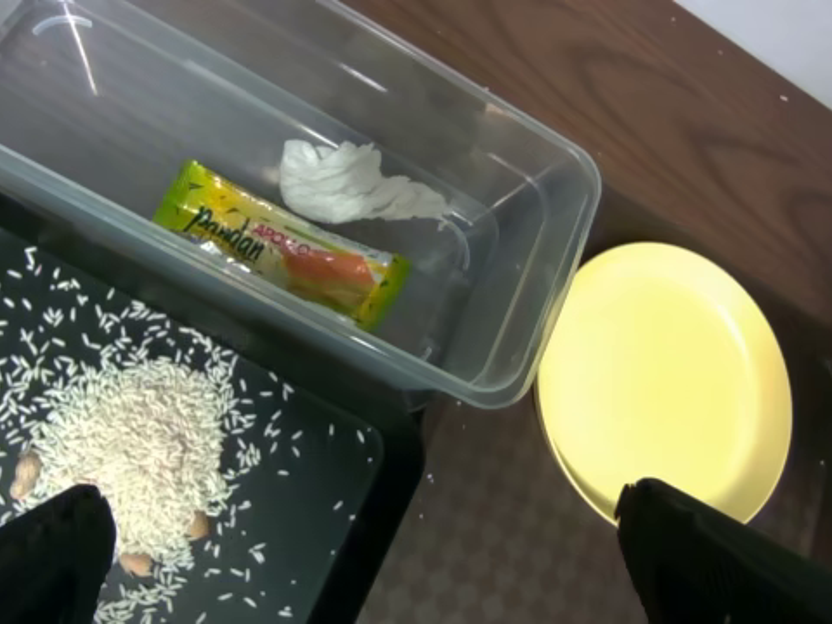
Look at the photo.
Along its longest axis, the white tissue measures 84 millimetres.
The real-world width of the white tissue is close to 40 millimetres.
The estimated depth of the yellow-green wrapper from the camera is 310 millimetres.
